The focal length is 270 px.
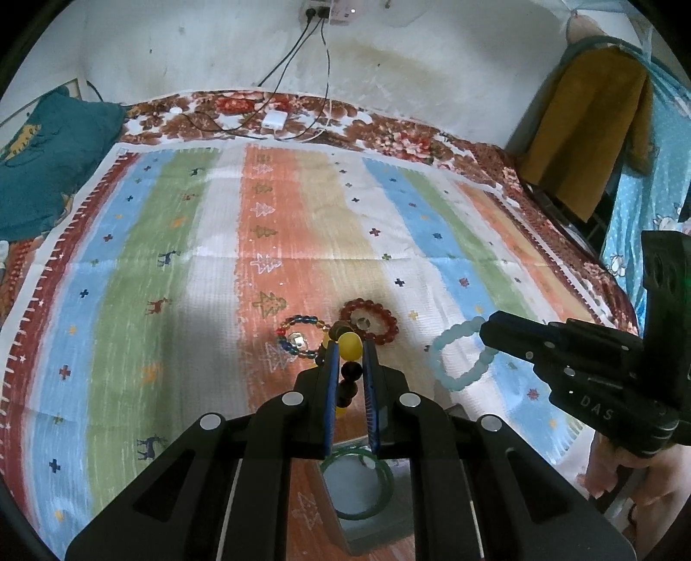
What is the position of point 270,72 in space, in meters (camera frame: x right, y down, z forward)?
(-0.286, -0.759, 0.690)

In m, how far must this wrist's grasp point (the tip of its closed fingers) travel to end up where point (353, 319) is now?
0.200

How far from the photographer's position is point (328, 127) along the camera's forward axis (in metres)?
0.753

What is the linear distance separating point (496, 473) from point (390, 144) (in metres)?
0.941

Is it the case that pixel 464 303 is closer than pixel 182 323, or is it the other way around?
pixel 182 323

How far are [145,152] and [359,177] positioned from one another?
1.851ft

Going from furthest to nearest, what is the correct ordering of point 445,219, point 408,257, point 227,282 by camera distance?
point 445,219 > point 408,257 > point 227,282

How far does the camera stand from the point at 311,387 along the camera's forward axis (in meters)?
0.087

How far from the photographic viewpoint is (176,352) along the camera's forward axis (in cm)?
22.9

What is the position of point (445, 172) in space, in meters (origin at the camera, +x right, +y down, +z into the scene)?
(0.336, -0.398, 0.837)

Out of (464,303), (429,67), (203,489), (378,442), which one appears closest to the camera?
(203,489)

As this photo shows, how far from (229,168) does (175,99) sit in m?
0.557

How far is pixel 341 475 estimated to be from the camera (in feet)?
0.653

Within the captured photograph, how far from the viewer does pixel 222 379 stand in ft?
0.756

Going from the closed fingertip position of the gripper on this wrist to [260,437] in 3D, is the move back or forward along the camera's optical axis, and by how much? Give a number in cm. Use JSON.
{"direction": "back", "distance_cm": 7.1}

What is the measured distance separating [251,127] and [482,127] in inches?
41.73

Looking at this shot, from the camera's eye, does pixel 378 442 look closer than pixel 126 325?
Yes

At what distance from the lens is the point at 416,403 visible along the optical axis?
7.5 cm

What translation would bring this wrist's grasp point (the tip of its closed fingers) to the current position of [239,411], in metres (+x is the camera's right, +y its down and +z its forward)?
(-0.104, 0.084, 0.084)

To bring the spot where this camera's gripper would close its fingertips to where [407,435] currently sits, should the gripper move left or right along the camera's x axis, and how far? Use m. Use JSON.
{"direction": "right", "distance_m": 0.017}

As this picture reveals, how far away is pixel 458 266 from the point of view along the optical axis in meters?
0.473

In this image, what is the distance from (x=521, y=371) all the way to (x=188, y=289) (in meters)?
0.488

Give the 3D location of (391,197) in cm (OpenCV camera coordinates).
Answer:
(9.5, -20.0, 58.0)

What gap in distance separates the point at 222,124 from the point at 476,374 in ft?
2.859

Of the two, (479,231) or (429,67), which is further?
(429,67)

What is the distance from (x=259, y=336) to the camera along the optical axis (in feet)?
0.912

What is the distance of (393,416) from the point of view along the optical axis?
7.3 centimetres
